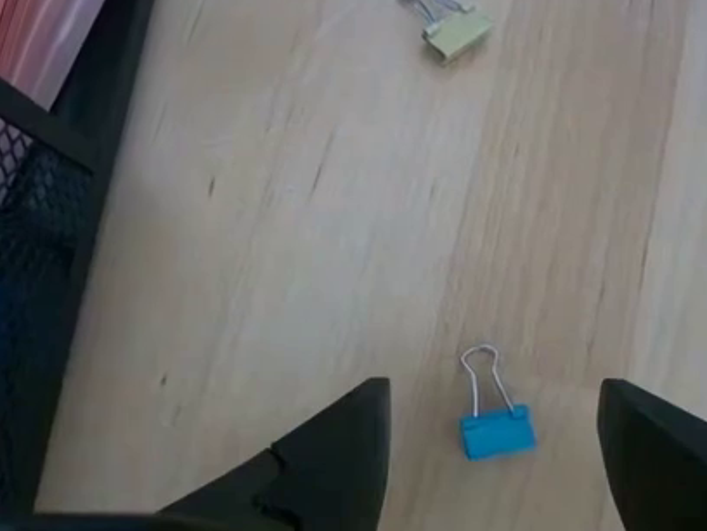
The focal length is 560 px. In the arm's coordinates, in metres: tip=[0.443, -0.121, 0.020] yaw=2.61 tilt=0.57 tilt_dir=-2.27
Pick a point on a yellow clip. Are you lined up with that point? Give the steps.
Yellow clip: pixel (456, 30)
Going straight down, the gripper lands at: (459, 410)
Offset right in the picture ≈ -0.001 m
Offset up in the picture ≈ 0.097 m
Picture right, in the arm's axes = (cos(yaw), sin(yaw)) = (cos(2.61), sin(2.61)) = (-0.862, 0.507)
Picture up, in the arm's axes = (-sin(yaw), cos(yaw)) = (-0.507, -0.862)
Move = offset right × picture right + offset up × picture up = -0.001 × (-0.862, 0.507) + 0.097 × (-0.507, -0.862) = (-0.048, -0.084) m
Goal = tip + move = (0.443, -0.121) + (-0.048, -0.084) = (0.395, -0.205) m
Length of the move = √((-0.048)² + (-0.084)²) = 0.097 m
Lined up (within 0.02 m)? 0.097 ≥ 0.02, so no
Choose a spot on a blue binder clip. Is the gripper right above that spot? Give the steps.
Blue binder clip: pixel (496, 429)
Going straight down, the gripper lands at: (459, 410)
Offset right in the picture ≈ 0.008 m
Offset up in the picture ≈ -0.005 m
Picture right, in the arm's axes = (cos(yaw), sin(yaw)) = (cos(2.61), sin(2.61)) = (-0.862, 0.507)
Picture up, in the arm's axes = (-sin(yaw), cos(yaw)) = (-0.507, -0.862)
Move = offset right × picture right + offset up × picture up = 0.008 × (-0.862, 0.507) + (-0.005) × (-0.507, -0.862) = (-0.004, 0.008) m
Goal = tip + move = (0.443, -0.121) + (-0.004, 0.008) = (0.439, -0.113) m
Length of the move = √((-0.004)² + 0.008²) = 0.009 m
Lined up (within 0.02 m)? 0.009 < 0.02, so yes
